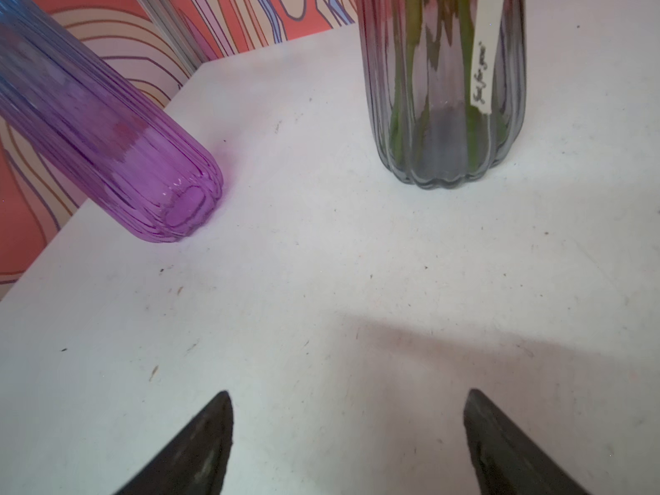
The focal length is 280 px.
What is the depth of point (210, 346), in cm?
20.7
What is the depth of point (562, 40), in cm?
23.9
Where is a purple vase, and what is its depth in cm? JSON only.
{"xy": [85, 118], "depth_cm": 19.9}
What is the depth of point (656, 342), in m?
0.124
